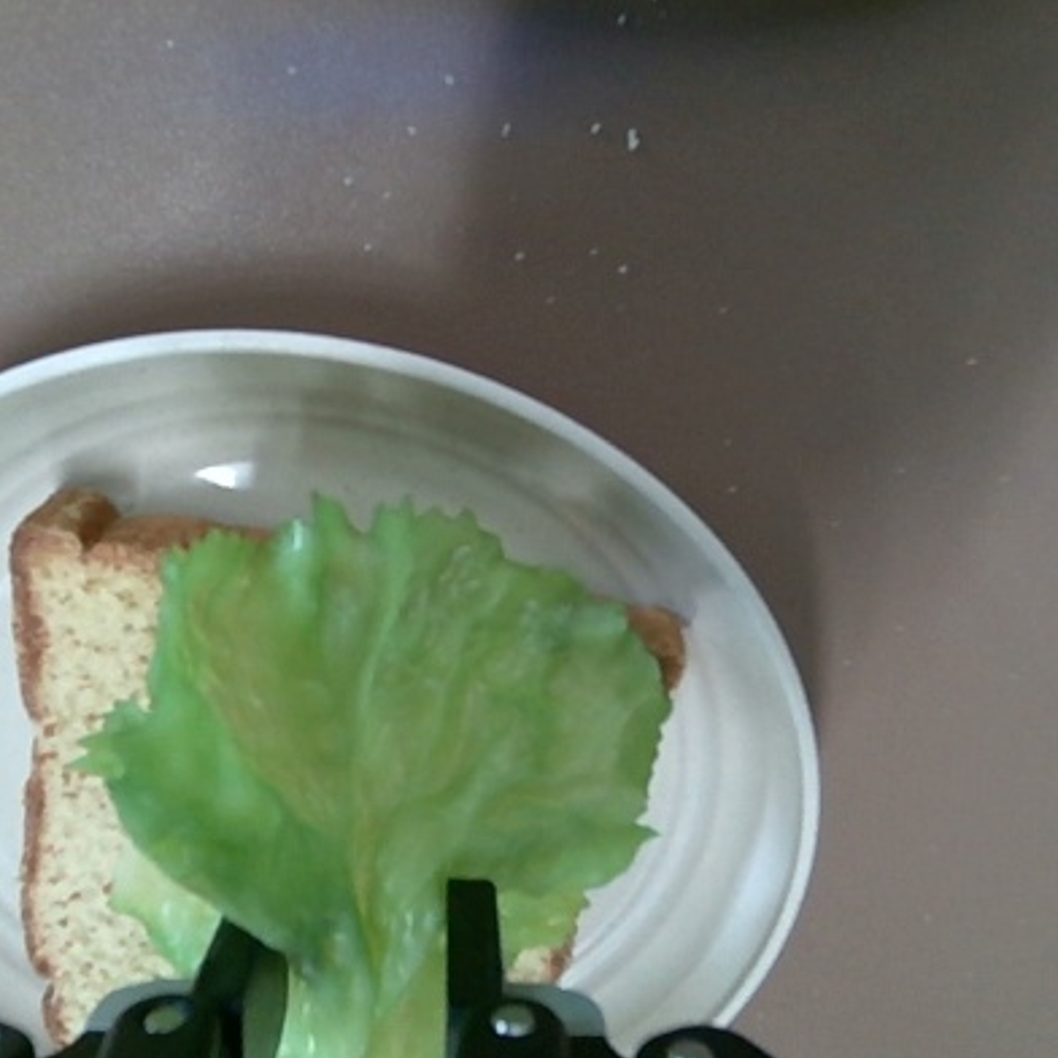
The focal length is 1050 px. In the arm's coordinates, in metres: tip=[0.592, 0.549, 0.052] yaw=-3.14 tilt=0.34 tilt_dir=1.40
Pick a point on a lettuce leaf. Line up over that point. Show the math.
Lettuce leaf: at (398, 708)
Where the gripper would land: (370, 943)
Gap right in the image ≈ 0.006 m
Gap up in the image ≈ 0.044 m
Image right, in the arm's axes = (cos(yaw), sin(yaw)) = (cos(-3.14), sin(-3.14)) = (-1.000, -0.002)
Image up, in the arm's axes = (-sin(yaw), cos(yaw)) = (0.002, -1.000)
Move = gap right × image right + gap up × image up = 0.006 × (-1.000, -0.002) + 0.044 × (0.002, -1.000) = (-0.006, -0.044) m
Goal = tip + move = (0.592, 0.549) + (-0.006, -0.044) = (0.586, 0.505) m
Distance to move = √((-0.006)² + (-0.044)²) = 0.044 m
Lined up already (within 0.02 m)? 0.044 ≥ 0.02, so no
